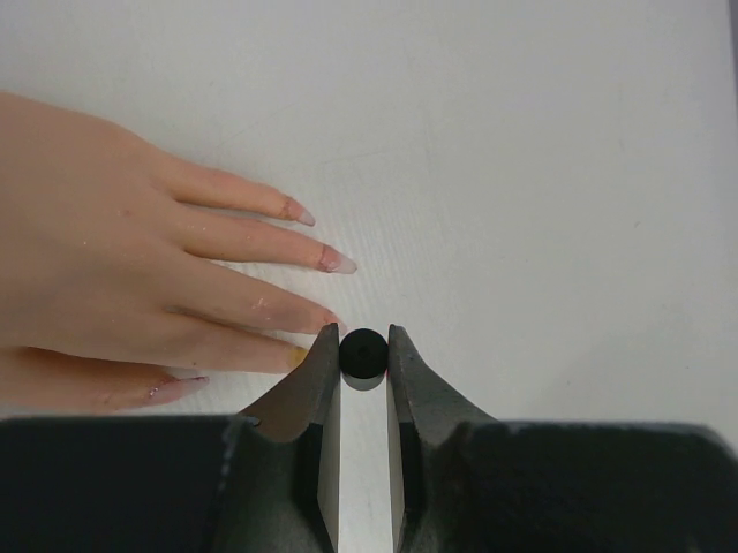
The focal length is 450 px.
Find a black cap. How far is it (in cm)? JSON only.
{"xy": [362, 351], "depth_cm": 13.7}
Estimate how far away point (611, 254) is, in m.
0.347
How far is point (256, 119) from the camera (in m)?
0.183
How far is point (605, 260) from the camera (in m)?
0.343
